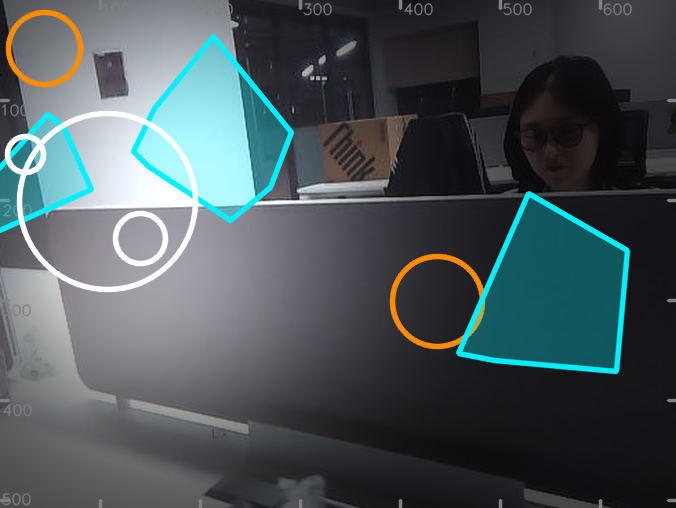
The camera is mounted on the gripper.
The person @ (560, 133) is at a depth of 4 ft.
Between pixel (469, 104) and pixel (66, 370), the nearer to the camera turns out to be pixel (66, 370).
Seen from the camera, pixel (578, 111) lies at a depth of 4 ft.
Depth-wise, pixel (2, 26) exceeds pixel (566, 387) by 8 ft.
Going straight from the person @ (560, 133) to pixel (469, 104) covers 16 ft.
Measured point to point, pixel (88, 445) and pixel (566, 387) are 2 ft apart.
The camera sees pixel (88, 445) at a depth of 3 ft.
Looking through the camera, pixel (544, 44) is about 18 ft away.
